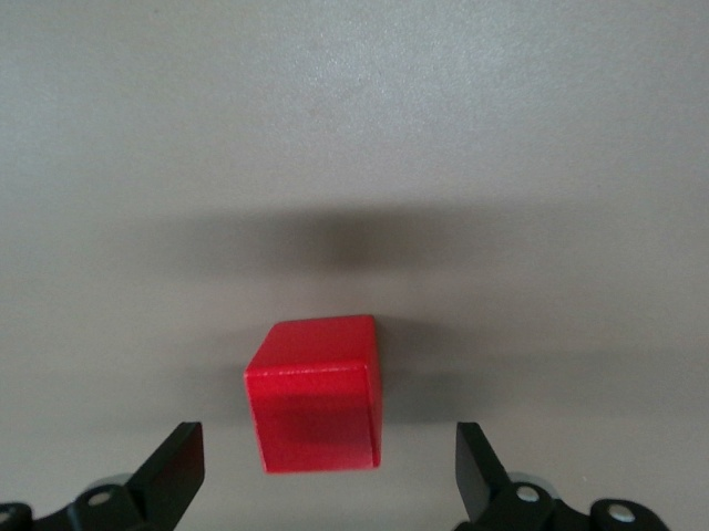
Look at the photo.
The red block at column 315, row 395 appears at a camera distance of 16 cm.
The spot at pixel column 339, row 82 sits 17 cm from the camera.
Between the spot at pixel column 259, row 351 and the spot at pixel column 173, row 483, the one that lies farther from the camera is the spot at pixel column 259, row 351.
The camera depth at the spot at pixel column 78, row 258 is 20 cm.
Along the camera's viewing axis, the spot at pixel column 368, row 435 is 17 cm out.
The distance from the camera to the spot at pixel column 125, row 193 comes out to 19 cm.
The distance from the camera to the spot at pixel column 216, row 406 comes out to 22 cm.
